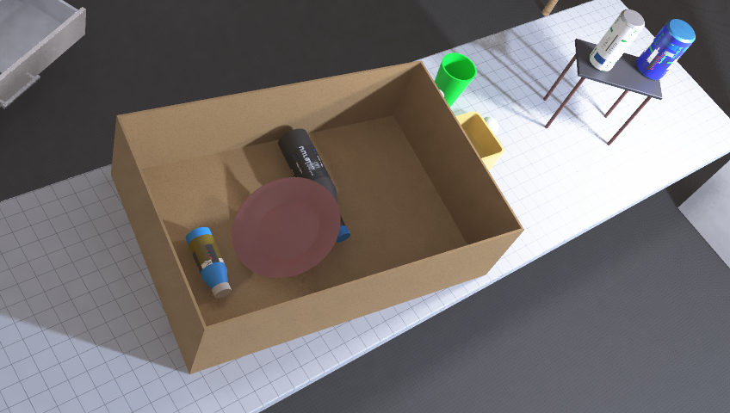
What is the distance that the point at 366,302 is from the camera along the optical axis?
1462mm

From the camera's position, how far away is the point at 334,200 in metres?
1.519

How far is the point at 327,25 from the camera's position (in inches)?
108.72

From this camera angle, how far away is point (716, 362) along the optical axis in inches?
97.76

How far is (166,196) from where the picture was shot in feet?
5.023

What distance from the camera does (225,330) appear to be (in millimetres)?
1276

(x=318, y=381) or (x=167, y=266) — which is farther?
(x=318, y=381)

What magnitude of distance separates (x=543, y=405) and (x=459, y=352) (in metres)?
0.258

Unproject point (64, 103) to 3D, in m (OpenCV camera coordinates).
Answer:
(-0.806, -0.276, 2.304)

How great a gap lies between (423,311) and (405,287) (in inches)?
3.82

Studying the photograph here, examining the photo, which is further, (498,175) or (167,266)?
(498,175)

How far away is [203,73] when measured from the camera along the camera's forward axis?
2502 mm

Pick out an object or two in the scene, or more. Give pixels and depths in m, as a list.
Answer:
- can (616, 40): 1.715 m

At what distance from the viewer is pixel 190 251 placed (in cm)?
148.6

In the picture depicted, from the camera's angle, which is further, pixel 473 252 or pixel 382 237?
pixel 382 237

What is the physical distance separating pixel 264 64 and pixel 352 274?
120.3 centimetres

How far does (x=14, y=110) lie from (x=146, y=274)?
104.1 cm

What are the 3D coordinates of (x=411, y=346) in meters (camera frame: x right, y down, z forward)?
(0.121, 0.361, 2.216)
